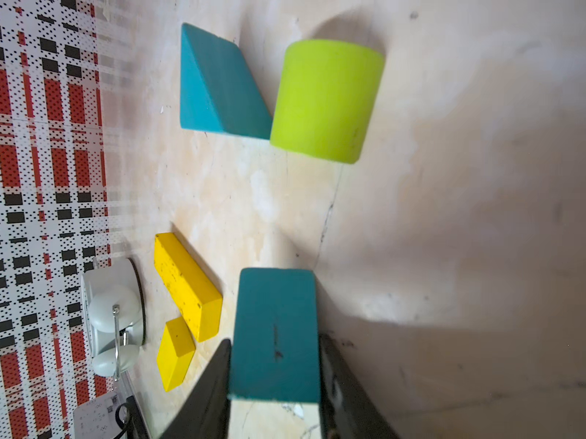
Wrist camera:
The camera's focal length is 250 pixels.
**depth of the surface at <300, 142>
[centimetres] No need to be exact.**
8

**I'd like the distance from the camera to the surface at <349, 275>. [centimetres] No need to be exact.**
9

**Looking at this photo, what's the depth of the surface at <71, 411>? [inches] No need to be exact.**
21

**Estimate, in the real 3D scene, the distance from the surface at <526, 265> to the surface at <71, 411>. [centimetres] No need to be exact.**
83

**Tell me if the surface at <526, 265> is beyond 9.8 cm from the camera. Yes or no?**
no

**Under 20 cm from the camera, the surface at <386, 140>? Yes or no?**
yes

